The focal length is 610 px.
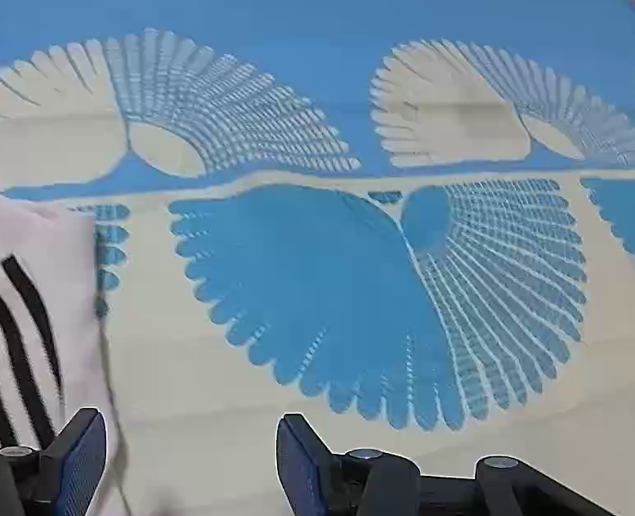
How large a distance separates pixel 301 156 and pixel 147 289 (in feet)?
0.44

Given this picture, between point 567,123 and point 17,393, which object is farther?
point 567,123

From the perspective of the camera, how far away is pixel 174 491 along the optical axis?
9.31 inches

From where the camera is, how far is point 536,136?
446mm

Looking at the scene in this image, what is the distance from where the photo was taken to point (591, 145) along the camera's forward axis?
45.9 cm

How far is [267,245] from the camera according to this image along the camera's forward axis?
12.89 inches

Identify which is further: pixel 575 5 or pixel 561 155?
pixel 575 5

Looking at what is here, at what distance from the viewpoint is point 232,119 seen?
0.38 meters

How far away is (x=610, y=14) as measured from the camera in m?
0.64

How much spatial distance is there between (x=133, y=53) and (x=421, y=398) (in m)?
0.30

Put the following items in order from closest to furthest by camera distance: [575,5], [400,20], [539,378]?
[539,378] < [400,20] < [575,5]

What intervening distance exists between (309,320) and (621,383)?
190 mm

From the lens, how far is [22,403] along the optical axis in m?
0.22

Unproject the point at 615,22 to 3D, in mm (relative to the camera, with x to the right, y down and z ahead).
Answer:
(364, -273, 625)

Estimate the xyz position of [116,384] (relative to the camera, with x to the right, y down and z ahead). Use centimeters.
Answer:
(-8.9, 5.7, 26.1)

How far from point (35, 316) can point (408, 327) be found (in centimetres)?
18.3

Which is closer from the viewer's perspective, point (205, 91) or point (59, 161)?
point (59, 161)

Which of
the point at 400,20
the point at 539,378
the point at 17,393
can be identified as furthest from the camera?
the point at 400,20

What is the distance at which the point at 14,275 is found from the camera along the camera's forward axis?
0.835ft

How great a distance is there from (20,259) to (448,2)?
18.38 inches

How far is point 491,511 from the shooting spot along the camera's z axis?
0.259ft

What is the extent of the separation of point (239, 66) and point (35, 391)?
279 mm

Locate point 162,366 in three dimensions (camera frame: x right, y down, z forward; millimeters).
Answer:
(-70, 50, 271)
